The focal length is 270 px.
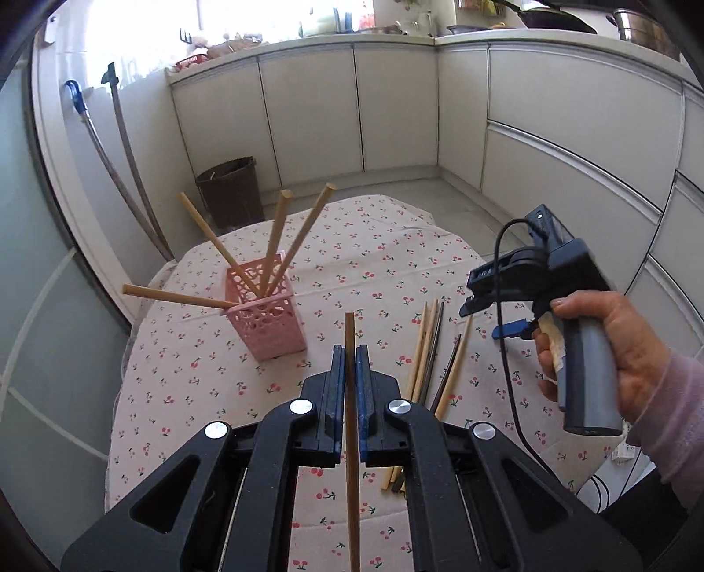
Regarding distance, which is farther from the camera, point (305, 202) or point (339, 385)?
point (305, 202)

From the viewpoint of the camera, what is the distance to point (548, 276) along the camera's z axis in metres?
0.171

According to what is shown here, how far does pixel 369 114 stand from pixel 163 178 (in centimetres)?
90.9

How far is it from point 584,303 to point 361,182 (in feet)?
4.204

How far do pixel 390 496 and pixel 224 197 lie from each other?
3.344ft

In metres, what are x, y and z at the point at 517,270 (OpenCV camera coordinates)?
(0.132, -0.014, 0.188)

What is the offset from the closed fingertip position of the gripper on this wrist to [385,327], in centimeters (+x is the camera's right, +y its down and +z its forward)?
(4.2, 1.5, 21.0)

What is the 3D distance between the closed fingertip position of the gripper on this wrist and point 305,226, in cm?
13.0

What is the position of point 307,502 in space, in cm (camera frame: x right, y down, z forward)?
(-4.1, 19.9, 19.1)

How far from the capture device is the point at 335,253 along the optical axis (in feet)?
1.484

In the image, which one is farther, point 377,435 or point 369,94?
point 369,94

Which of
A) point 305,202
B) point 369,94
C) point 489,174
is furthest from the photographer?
point 305,202

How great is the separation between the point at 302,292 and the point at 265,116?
97.8 centimetres

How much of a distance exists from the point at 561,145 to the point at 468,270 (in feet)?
1.863

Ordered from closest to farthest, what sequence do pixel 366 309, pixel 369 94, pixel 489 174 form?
pixel 366 309 → pixel 489 174 → pixel 369 94

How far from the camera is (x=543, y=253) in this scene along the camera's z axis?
17.6 centimetres

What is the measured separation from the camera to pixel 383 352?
1.027 ft

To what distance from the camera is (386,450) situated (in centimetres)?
6.1

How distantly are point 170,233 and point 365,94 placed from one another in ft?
3.234

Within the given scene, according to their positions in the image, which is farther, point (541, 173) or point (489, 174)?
point (489, 174)

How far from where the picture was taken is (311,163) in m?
1.165

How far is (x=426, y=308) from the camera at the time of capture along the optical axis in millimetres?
355

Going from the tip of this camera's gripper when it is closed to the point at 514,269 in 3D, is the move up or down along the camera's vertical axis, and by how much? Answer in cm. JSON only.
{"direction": "up", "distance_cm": 4.9}

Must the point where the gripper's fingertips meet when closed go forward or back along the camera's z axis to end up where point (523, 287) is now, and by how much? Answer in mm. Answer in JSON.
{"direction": "forward", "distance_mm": 64}

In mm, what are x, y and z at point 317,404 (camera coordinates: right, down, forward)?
(-11, 37, 81)

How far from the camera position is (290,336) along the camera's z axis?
301 millimetres

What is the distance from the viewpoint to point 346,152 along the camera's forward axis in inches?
45.89
